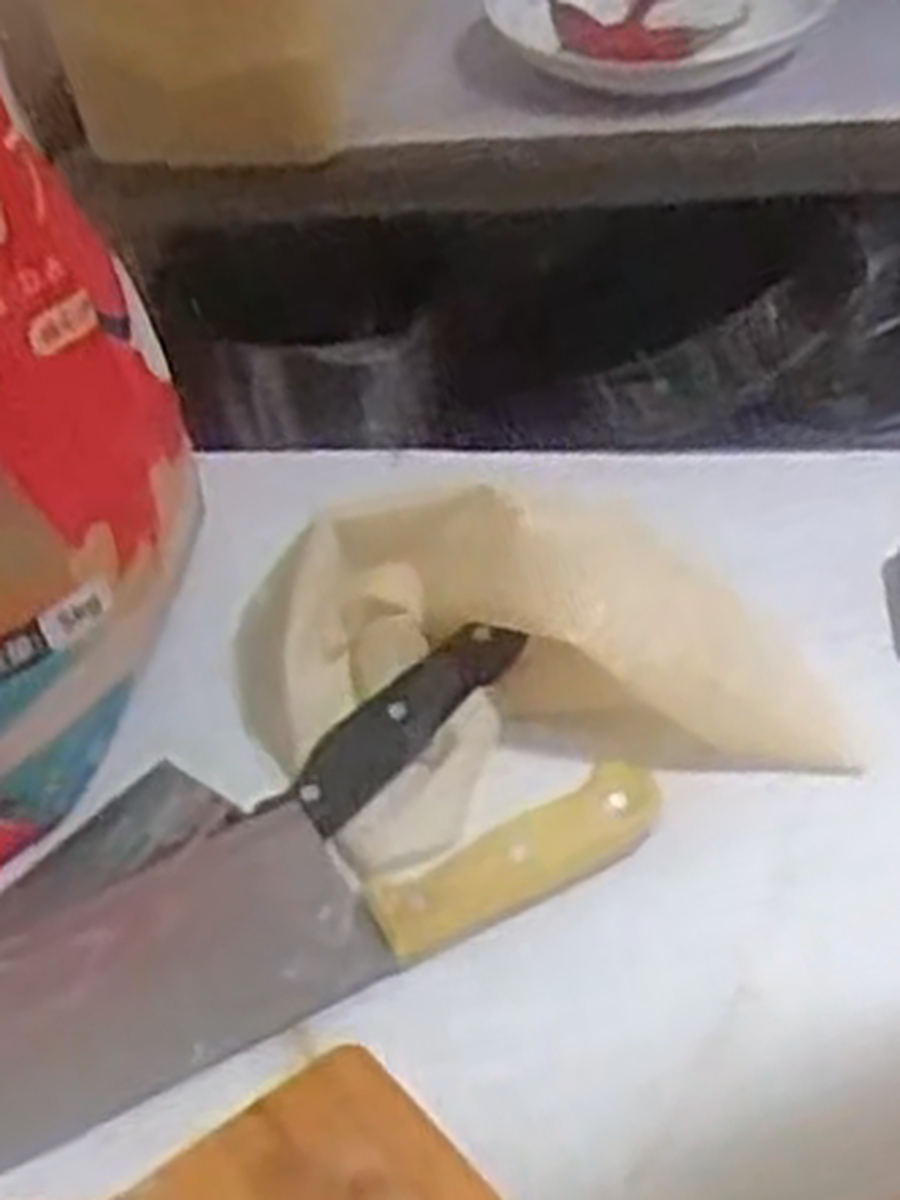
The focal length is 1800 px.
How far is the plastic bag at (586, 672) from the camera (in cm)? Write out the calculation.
Edges: (250, 730), (768, 614)
Actual size ≈ 19.9 cm
Size in the image = sqrt((768 - 250)^2 + (730 - 614)^2) = 531 px
Distance from the camera = focal length * actual size / size in the image = 1800 * 19.9 / 531 = 67.5 cm
